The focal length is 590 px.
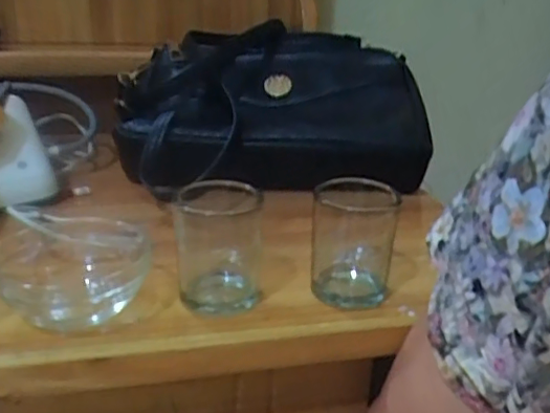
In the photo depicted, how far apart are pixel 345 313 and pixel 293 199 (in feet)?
0.569

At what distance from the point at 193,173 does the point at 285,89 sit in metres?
0.134

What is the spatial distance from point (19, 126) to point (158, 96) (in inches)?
4.71

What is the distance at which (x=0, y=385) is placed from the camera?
304 mm

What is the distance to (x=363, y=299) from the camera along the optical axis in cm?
36.4

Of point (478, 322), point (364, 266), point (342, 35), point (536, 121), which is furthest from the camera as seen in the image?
point (342, 35)

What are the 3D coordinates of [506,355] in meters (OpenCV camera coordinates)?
(0.104, 0.067, 0.265)

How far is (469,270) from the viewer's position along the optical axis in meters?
0.281

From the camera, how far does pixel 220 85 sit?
1.881ft

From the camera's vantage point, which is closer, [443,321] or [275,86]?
[443,321]

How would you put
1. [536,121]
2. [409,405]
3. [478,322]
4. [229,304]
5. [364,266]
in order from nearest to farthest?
[536,121]
[478,322]
[409,405]
[229,304]
[364,266]

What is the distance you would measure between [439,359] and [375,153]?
257mm

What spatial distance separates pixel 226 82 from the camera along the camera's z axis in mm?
578

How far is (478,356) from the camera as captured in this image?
277 millimetres

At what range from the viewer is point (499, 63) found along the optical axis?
2.601ft

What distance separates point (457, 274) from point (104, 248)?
0.766 ft

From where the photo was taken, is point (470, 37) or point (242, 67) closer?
point (242, 67)

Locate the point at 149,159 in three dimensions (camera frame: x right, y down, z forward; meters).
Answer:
(-0.110, -0.041, 0.514)

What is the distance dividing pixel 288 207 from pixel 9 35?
1.246 ft

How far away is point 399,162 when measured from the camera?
0.523 m

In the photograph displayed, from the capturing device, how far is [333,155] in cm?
51.0

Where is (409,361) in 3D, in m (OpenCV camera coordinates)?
(0.074, 0.086, 0.325)

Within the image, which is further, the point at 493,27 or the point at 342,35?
the point at 493,27
